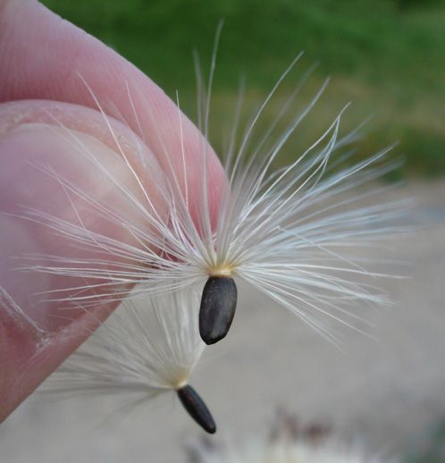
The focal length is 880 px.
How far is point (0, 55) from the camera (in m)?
0.106
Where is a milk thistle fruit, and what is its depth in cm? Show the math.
Pixel: (246, 225)
Opposite edges: (23, 214), (396, 228)
Size in pixels = √((396 - 23)² + (228 - 214)²) = 373 px
Real size ≈ 3.8 cm
Distance from the camera = focal length · real size / size in pixels = 880 · 3.8 / 373 = 9.0 cm
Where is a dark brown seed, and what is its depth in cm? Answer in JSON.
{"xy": [217, 308], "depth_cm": 7.9}
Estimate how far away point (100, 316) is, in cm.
9.0
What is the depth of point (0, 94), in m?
0.107
